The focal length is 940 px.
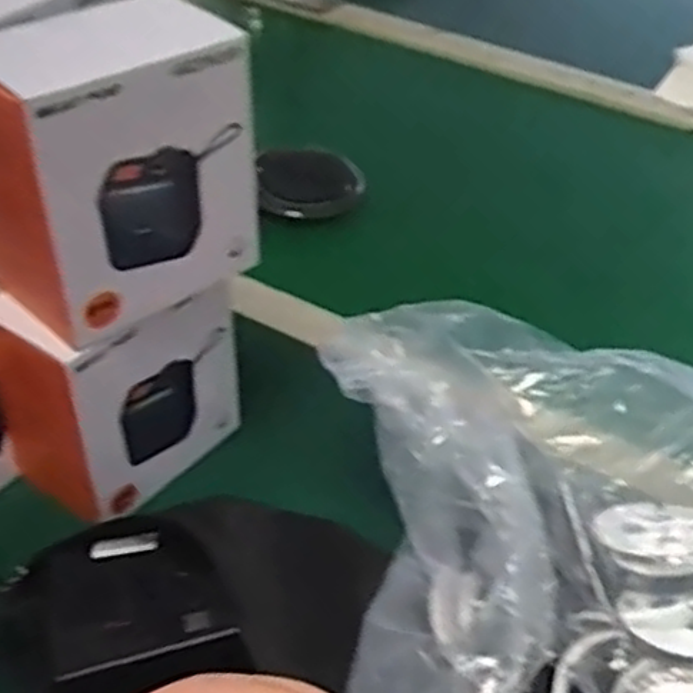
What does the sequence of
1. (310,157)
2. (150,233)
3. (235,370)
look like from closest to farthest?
1. (150,233)
2. (235,370)
3. (310,157)

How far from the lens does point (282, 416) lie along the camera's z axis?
1.729 ft

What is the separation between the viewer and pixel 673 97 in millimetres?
850

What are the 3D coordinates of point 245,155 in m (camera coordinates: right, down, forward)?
(-0.044, -0.083, 0.408)

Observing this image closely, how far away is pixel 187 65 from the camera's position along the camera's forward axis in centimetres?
36.3

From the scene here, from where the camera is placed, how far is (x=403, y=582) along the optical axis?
1.342 feet

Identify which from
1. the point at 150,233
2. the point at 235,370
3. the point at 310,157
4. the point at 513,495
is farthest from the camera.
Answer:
the point at 310,157

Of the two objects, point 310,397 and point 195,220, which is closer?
point 195,220

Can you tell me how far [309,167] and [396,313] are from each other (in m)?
0.304

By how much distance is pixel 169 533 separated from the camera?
15.48 inches

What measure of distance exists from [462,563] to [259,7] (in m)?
0.803

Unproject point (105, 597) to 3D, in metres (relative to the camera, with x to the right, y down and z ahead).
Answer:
(-0.093, 0.097, 0.369)

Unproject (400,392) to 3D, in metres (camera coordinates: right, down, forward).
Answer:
(0.023, 0.020, 0.401)

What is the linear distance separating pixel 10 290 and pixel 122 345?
5.9cm

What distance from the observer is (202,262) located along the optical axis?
1.390ft

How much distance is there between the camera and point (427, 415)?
402mm

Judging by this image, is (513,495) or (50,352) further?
(50,352)

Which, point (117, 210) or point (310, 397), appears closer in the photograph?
point (117, 210)

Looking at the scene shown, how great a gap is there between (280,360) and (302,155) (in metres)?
0.248

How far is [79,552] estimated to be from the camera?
393mm

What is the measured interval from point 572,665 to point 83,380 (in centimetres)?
22.9

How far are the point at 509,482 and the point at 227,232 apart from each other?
0.169 meters

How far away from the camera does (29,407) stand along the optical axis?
1.413 ft
